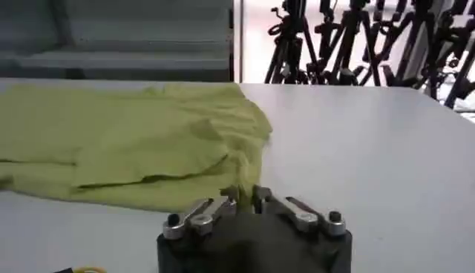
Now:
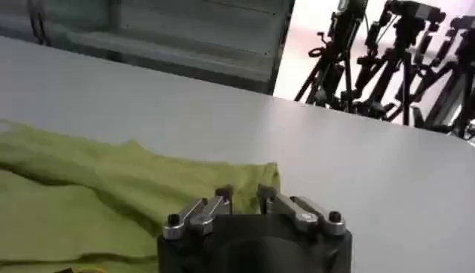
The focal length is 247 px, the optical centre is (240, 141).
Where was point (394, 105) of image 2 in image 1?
[363, 68]
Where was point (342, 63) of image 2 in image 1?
[299, 35]
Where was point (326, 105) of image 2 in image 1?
[295, 81]
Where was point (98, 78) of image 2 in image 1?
[27, 99]
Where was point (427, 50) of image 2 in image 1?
[385, 5]
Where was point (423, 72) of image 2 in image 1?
[385, 29]
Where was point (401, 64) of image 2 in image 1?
[361, 24]
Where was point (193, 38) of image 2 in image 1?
[150, 39]
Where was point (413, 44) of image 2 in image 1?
[368, 2]
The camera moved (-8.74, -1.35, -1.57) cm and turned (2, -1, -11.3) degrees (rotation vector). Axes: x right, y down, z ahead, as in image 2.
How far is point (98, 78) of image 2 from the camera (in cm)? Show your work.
Match in image 1: (27, 99)
Lens distortion: small
Corrected for the turn = (27, 99) rotated by (-2, 1, 11.3) degrees = (47, 69)
Disparity in x = 47 - 98 = -51 px
Pixels from centre = 47 - 240 = -193 px
Depth = (focal length * move right - pixels from centre * move ahead) / disparity = (247 * (-8.74) - (-193) * (-1.57)) / (-51) = (-2158.78 - 303.01) / (-51) = -2461.79 / (-51) = 48.3 cm
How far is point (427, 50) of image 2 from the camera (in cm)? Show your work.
Match in image 1: (385, 5)
Lens distortion: small
Corrected for the turn = (385, 5) rotated by (-2, 1, 11.3) degrees = (411, 46)
Disparity in x = 411 - 427 = -16 px
Pixels from centre = 411 - 240 = 171 px
Depth = (focal length * move right - pixels from centre * move ahead) / disparity = (247 * (-8.74) - 171 * (-1.57)) / (-16) = (-2158.78 - (-268.47)) / (-16) = -1890.31 / (-16) = 118.1 cm
